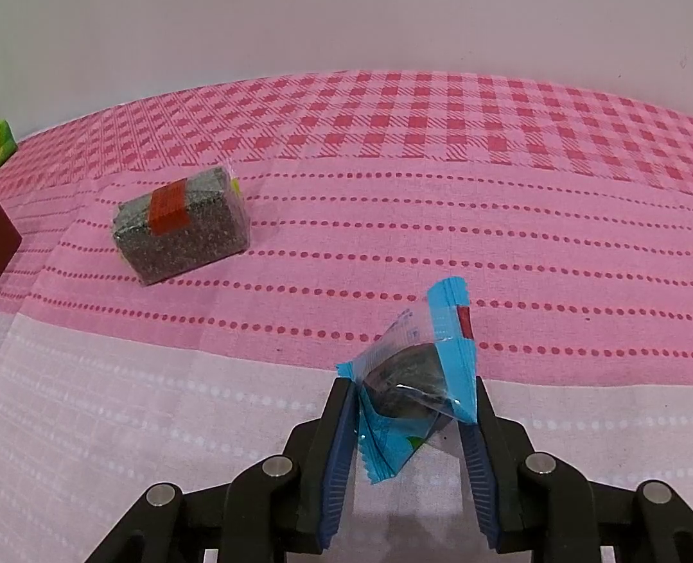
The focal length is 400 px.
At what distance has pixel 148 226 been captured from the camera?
6.19 inches

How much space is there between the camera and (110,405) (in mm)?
139

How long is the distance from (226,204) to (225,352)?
0.205 feet

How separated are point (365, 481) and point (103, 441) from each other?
106 mm

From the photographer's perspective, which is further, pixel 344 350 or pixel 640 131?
pixel 640 131

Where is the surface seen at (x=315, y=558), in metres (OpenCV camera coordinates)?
(-0.012, 0.081, 0.095)

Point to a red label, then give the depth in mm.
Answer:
[181, 223], 162 mm

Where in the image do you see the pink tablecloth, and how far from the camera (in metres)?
[602,252], 0.153 metres

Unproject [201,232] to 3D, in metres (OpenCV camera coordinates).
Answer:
(-0.065, -0.022, 0.168)

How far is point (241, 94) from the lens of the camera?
0.325 metres

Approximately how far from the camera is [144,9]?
0.306 metres

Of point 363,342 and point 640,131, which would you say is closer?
point 363,342

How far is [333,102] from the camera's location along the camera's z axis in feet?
0.924

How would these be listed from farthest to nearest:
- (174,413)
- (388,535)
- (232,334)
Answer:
(232,334) → (174,413) → (388,535)

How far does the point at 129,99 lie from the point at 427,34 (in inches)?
13.91

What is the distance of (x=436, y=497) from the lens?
0.103 m

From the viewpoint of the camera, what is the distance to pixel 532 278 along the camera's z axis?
5.89 inches

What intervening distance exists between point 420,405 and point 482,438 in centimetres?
2.0

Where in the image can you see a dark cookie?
(415, 381)

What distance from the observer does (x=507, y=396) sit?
0.120 m
